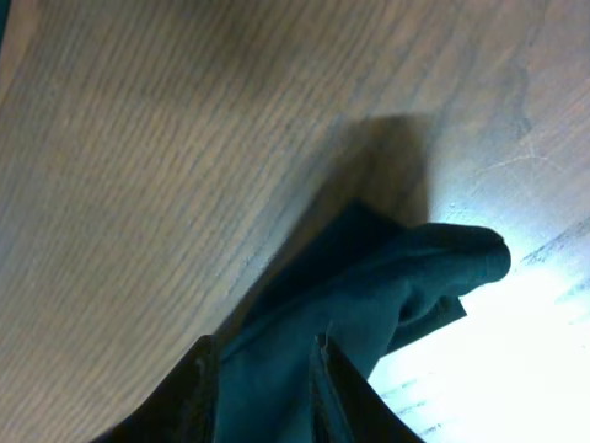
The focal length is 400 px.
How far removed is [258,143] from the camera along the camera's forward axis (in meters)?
0.167

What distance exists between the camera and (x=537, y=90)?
0.150m

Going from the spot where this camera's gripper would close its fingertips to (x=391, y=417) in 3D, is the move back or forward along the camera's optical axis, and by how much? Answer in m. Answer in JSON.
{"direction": "back", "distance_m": 0.034}

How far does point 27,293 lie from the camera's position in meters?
0.206

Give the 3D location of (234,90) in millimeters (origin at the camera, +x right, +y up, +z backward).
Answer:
(-25, 53, -160)

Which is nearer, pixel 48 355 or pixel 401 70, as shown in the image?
pixel 401 70

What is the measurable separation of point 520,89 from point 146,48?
144 mm

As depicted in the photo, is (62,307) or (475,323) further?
(62,307)

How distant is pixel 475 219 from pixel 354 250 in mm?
50

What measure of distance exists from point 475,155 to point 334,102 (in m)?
0.058

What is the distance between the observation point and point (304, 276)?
183mm

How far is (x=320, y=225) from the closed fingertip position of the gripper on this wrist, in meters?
0.090

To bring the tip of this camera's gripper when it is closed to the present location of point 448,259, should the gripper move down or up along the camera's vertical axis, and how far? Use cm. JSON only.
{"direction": "up", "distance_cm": 2.1}

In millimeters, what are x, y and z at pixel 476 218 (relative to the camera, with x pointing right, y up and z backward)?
(74, 1, -169)

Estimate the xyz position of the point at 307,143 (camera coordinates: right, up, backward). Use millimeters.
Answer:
(5, 32, -165)

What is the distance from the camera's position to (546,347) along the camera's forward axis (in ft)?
0.607

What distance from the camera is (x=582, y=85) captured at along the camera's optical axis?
14.9 cm

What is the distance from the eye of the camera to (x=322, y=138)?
16.4 centimetres

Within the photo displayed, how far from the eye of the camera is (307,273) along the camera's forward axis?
18.3 cm

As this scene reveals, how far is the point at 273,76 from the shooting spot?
0.515 feet

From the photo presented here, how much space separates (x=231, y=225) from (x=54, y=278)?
0.104m

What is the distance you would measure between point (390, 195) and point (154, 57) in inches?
4.43

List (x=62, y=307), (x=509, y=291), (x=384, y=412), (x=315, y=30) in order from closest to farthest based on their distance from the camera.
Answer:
(x=384, y=412), (x=315, y=30), (x=509, y=291), (x=62, y=307)

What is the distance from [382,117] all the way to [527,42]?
0.178 ft

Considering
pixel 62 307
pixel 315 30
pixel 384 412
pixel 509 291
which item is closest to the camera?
pixel 384 412

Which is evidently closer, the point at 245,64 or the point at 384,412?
the point at 384,412

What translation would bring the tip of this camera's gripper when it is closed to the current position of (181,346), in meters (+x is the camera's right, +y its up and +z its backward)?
(-0.053, -0.031, -0.112)
